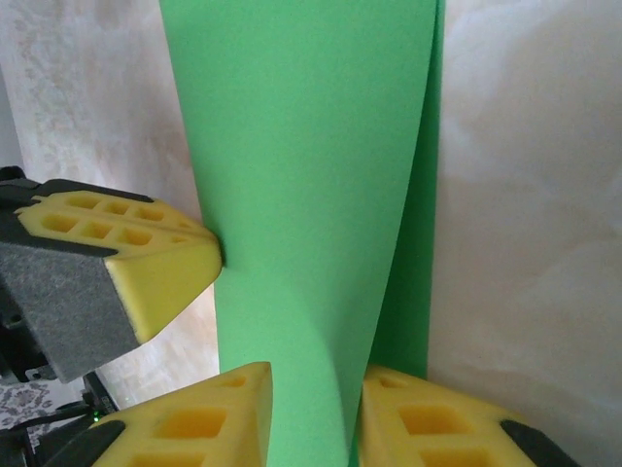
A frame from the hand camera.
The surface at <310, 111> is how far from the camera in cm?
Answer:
Around 9.5 cm.
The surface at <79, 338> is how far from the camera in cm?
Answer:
Around 12.4 cm.
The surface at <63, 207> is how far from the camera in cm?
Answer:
Around 13.2 cm.
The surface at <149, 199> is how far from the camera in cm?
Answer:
Around 15.6 cm.
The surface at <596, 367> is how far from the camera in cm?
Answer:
Around 6.2 cm.
